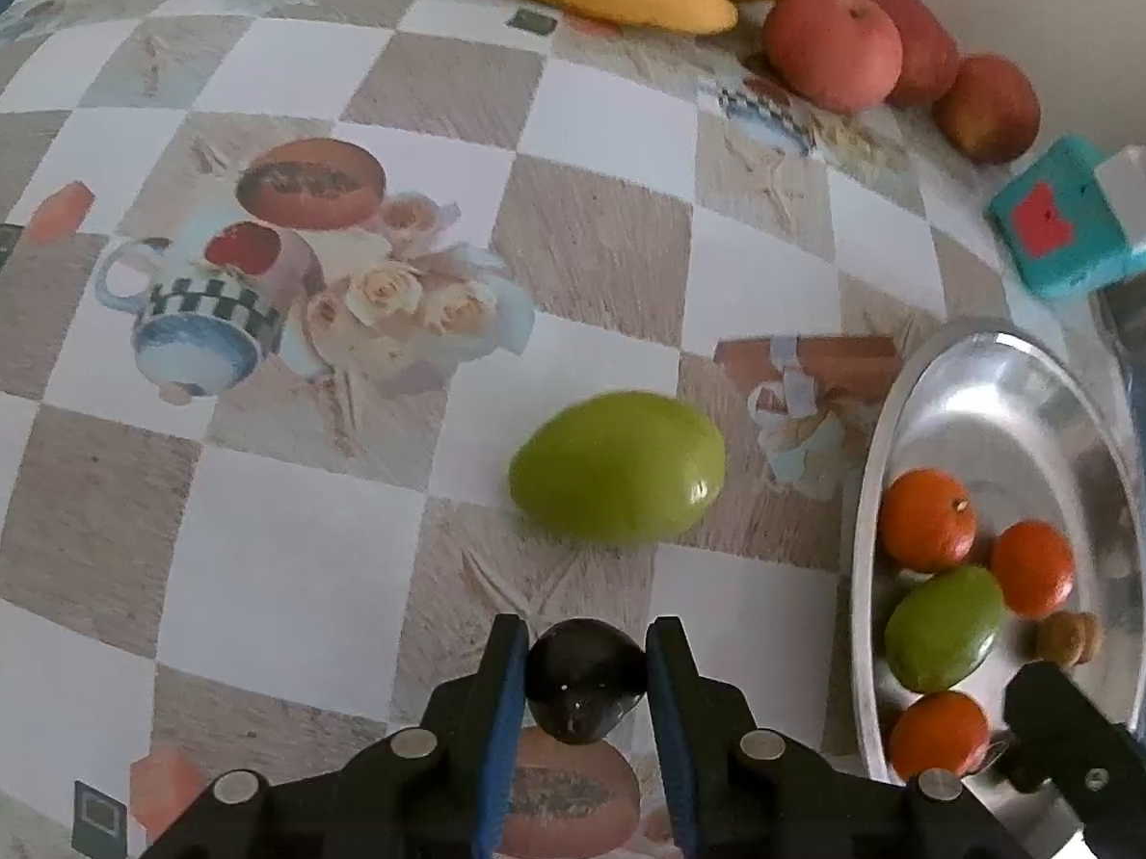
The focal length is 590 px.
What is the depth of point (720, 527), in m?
0.171
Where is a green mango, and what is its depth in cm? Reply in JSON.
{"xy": [619, 465], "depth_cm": 13.3}
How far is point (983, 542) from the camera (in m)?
0.202
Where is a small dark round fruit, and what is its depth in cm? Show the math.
Pixel: (582, 687)
Endpoints: (537, 725), (623, 632)
Apparent span = √((623 − 537)² + (725 − 632)²) = 127 px
Physical span ≈ 2.6 cm
Distance from the camera = focal length × physical span ÷ apparent span = 590 × 2.6 ÷ 127 = 12.1 cm
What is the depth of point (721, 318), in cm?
18.7
